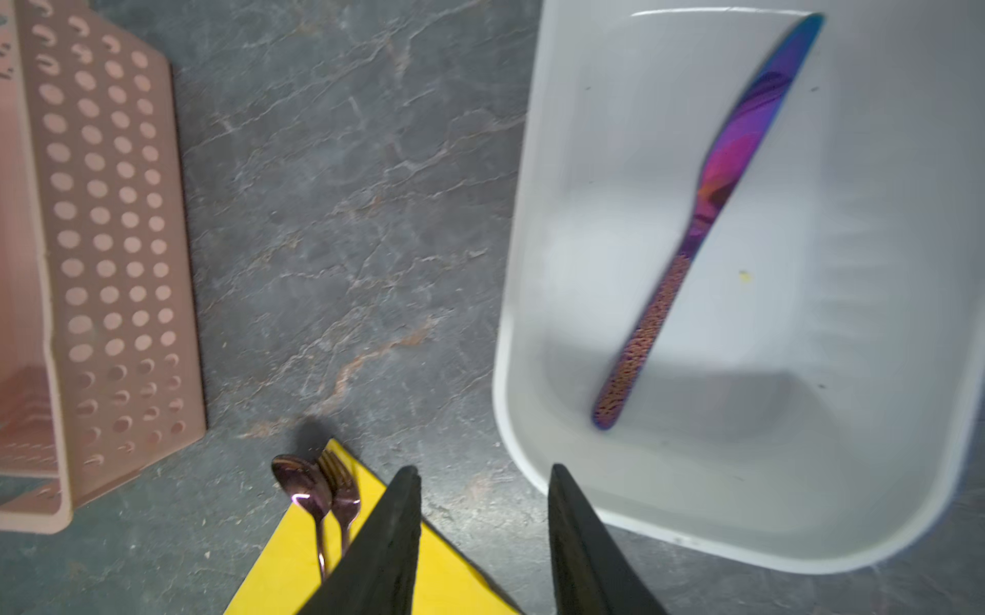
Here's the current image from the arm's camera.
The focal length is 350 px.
Suppose the left side of the image were blacked out. Would the part of the pink perforated basket at (100, 378) be hidden?
Yes

Sliding the knife at (740, 137) straight sideways in the image until it meets the spoon at (299, 477), which direction would it travel: right or left?
Left

When swapping the knife at (740, 137) and the spoon at (299, 477), which object travels toward the left of the frame: the spoon at (299, 477) or the knife at (740, 137)?
The knife

Between saying the pink perforated basket at (100, 378) is on the photo's right and saying it is on the photo's left, which is the mistake, the second or the first?
The first

